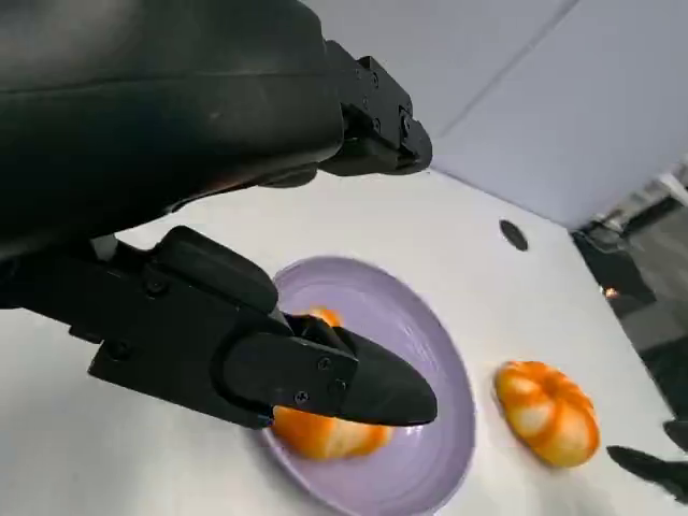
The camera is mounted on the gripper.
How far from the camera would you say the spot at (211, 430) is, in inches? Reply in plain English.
The spot at (211, 430) lies at roughly 10.1 in from the camera.
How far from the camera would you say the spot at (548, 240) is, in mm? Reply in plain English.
In camera coordinates, the spot at (548, 240) has a depth of 684 mm.
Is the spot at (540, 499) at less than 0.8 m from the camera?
Yes
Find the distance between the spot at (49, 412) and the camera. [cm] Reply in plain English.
The range from the camera to the spot at (49, 412) is 22.0 cm.
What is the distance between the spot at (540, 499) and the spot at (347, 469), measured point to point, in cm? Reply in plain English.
The straight-line distance between the spot at (540, 499) and the spot at (347, 469) is 19.9 cm.
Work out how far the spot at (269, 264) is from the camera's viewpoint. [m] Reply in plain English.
Along the camera's viewing axis, the spot at (269, 264) is 0.350 m out.
